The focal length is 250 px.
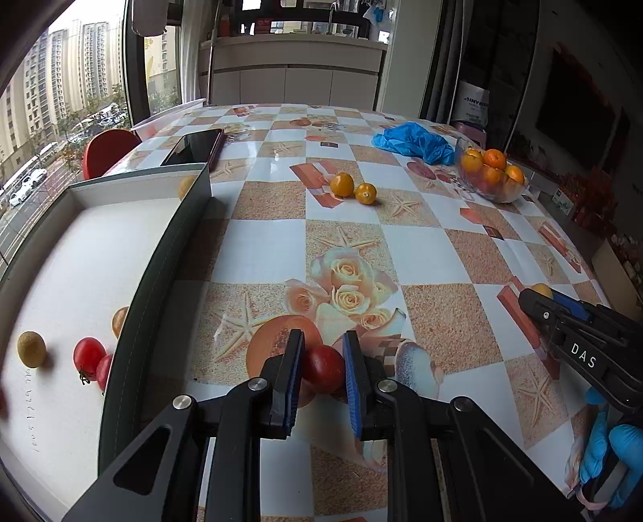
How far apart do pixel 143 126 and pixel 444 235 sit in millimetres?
1151

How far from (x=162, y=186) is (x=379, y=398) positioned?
0.249 meters

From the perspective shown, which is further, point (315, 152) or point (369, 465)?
point (315, 152)

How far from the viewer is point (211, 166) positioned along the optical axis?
251 mm

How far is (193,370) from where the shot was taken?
0.363 ft

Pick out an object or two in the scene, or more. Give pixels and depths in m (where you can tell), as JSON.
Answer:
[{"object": "red cherry tomato", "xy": [322, 368], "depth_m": 0.102}, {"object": "dark phone", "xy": [196, 149], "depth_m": 0.278}, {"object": "patterned tablecloth", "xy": [265, 253], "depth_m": 0.171}, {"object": "tan-brown round fruit", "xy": [32, 348]}, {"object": "crumpled blue glove", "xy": [414, 141], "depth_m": 0.318}, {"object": "shallow white tray", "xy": [183, 225], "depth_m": 0.154}]

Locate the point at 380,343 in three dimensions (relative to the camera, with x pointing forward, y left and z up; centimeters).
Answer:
(13.4, -3.2, -3.9)

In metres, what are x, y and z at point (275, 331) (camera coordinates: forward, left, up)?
(0.133, 0.027, -0.031)

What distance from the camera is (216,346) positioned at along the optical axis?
122 mm

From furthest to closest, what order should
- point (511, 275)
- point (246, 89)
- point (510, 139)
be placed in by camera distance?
point (510, 139), point (246, 89), point (511, 275)

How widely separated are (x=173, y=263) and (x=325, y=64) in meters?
1.587

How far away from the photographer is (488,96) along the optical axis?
1.101m

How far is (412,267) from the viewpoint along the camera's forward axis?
176 mm

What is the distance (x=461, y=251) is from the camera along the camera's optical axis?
19.4 centimetres

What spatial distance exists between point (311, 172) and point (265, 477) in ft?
0.888

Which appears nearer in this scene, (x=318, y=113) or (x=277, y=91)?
(x=318, y=113)

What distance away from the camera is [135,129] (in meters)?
0.693

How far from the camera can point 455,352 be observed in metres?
0.132
